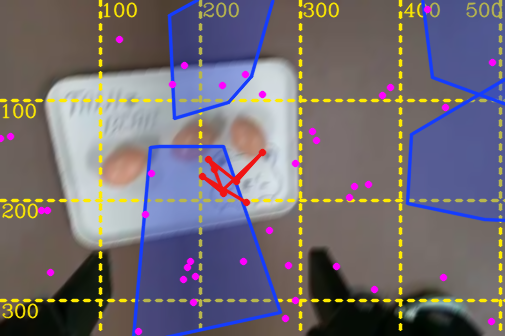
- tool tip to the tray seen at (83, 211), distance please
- about 0.340 meters
